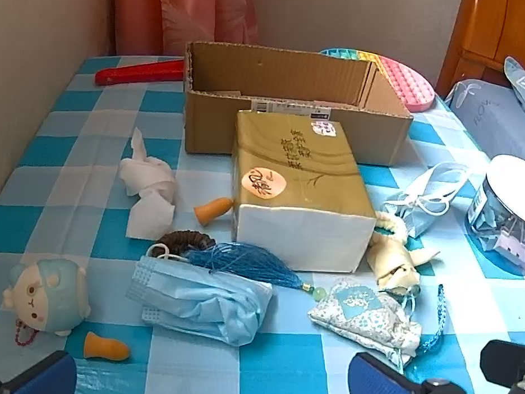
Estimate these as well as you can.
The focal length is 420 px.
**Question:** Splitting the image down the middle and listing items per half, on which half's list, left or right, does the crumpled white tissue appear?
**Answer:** Left

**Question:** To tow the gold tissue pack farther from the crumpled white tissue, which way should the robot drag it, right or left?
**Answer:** Right

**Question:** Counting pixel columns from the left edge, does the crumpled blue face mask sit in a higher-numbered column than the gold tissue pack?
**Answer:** No

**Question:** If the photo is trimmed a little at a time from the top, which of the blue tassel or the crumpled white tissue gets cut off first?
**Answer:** The crumpled white tissue

